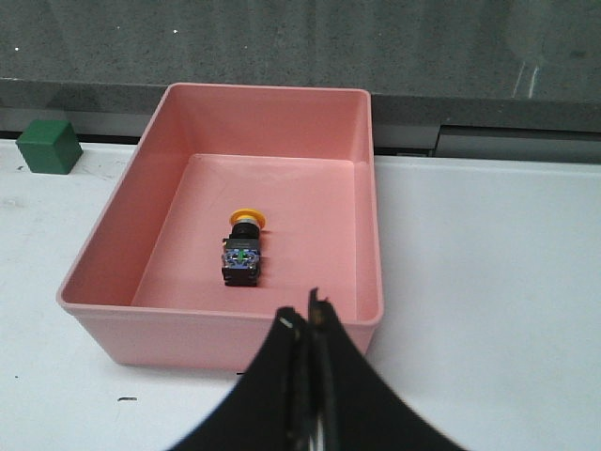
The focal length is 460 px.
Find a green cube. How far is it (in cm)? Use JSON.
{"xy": [49, 145], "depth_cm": 55.8}
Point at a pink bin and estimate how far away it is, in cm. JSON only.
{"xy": [285, 152], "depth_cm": 60.3}
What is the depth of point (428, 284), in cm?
47.2
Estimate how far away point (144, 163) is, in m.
0.47
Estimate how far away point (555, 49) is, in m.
0.63
